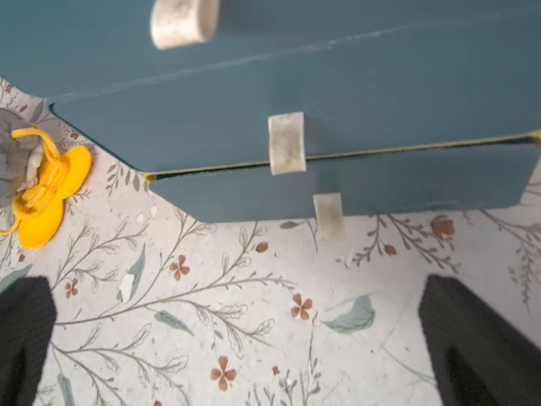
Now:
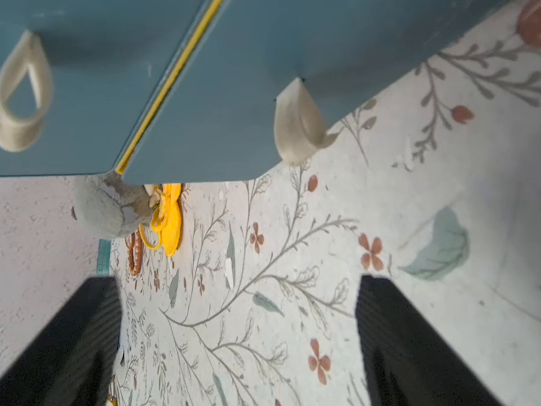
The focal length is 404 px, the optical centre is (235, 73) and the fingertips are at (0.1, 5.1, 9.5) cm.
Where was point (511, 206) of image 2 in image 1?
[404, 305]
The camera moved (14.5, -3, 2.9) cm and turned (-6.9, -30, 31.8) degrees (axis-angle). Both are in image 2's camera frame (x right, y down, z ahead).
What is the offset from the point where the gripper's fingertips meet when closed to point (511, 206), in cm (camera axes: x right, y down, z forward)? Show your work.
In image 1: (404, 305)
Lens distortion: small
With the camera's turn undone = (404, 305) rotated by (6.9, 30, -31.8) degrees = (903, 100)
Disparity in x = 903 - 511 = 392 px
Pixels from centre = 903 - 235 = 668 px
Depth = (focal length * move right - pixels from centre * move ahead) / disparity = (404 * 14.5 - 668 * 2.9) / 392 = (5858 - 1937.2) / 392 = 3920.8 / 392 = 10.0 cm
Right of the camera: about 6.9 cm
Down from the camera: about 3.1 cm
From the fingertips = (right, down, depth) - fingertips = (6.9, 3.1, 10.0) - (0.1, 5.1, 9.5) = (6.8, -2.0, 0.5) cm
Between the fingers? no
